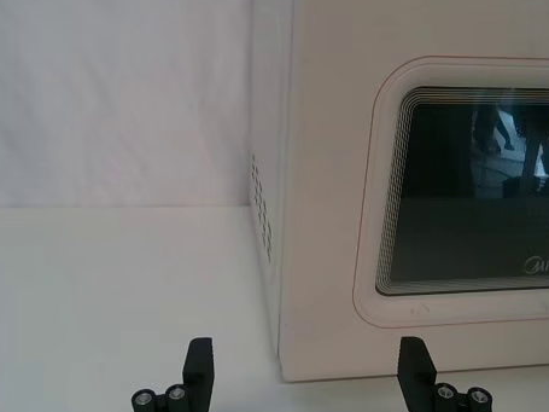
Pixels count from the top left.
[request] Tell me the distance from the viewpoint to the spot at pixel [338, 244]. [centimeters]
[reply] 26.7 centimeters
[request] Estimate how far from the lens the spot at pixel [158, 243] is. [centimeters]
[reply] 49.8 centimeters
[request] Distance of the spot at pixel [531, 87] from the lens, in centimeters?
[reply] 23.9 centimeters
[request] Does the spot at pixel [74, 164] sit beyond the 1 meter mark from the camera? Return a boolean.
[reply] False
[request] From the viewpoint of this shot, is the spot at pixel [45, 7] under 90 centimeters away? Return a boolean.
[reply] True
